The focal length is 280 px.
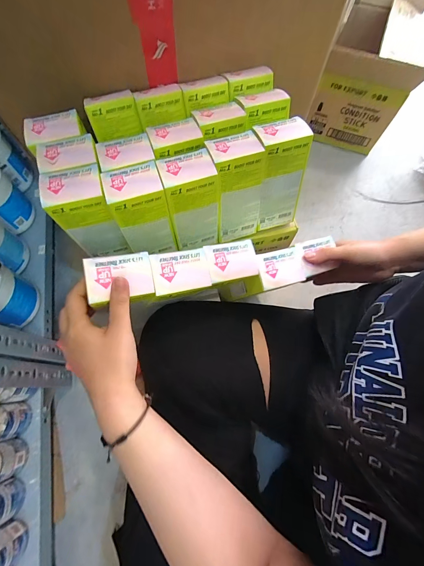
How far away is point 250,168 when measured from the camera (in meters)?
0.36

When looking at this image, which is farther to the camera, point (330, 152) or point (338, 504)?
point (330, 152)

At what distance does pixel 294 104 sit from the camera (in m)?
0.60

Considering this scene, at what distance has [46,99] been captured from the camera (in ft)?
1.41

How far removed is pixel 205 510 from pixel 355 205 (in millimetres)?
752

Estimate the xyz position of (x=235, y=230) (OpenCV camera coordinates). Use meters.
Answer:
(0.040, -0.093, 0.471)

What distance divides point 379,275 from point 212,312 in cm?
27.7

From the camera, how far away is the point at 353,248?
1.260ft

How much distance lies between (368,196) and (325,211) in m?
0.14

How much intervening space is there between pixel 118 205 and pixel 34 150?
0.474 feet

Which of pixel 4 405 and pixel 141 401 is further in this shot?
pixel 4 405

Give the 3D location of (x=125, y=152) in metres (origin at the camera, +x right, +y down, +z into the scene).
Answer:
(-0.114, -0.175, 0.351)

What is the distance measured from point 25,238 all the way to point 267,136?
517 mm

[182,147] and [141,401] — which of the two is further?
[182,147]

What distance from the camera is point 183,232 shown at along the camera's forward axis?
0.43 metres

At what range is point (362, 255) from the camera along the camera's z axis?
38.3 cm

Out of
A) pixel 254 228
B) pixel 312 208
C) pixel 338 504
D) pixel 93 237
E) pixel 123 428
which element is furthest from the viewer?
pixel 312 208

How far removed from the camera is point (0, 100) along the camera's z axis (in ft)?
1.36

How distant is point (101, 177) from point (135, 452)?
0.30 metres

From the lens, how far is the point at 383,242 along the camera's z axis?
37.7 centimetres

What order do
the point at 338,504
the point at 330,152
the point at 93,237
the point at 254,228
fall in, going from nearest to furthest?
the point at 338,504
the point at 93,237
the point at 254,228
the point at 330,152

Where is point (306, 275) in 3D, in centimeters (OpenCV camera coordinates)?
(13.7, -1.4, 39.6)

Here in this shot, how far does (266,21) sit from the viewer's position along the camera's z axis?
0.41 meters
